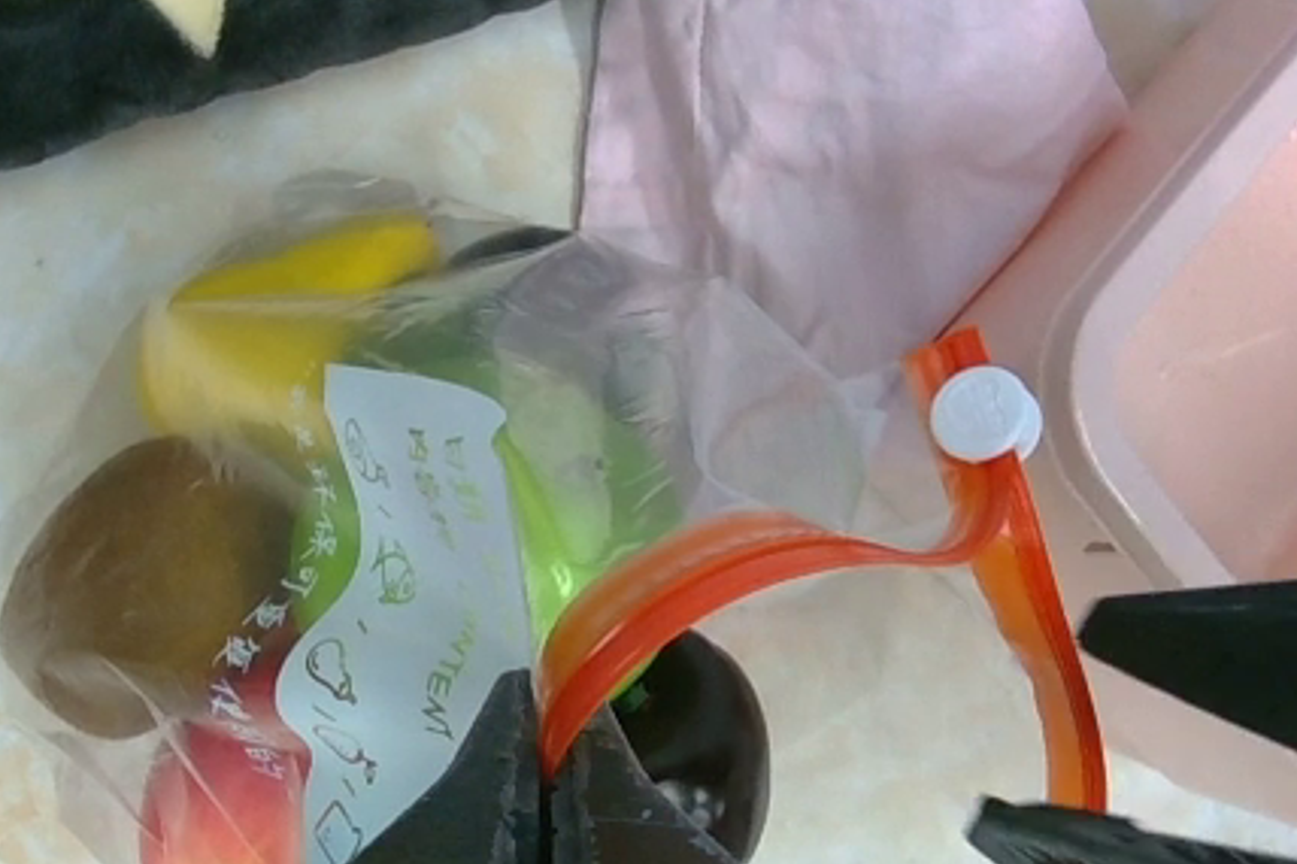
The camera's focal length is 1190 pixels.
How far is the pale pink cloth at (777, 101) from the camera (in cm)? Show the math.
Actual size ≈ 16.0 cm
Opposite edges: (592, 101), (1122, 101)
Size in pixels = 1122 − 592 = 530 px
Depth = focal length × actual size / size in pixels = 1190 × 16.0 / 530 = 35.9 cm
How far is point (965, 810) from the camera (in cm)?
42.2
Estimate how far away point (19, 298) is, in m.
0.33
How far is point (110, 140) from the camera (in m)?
0.34
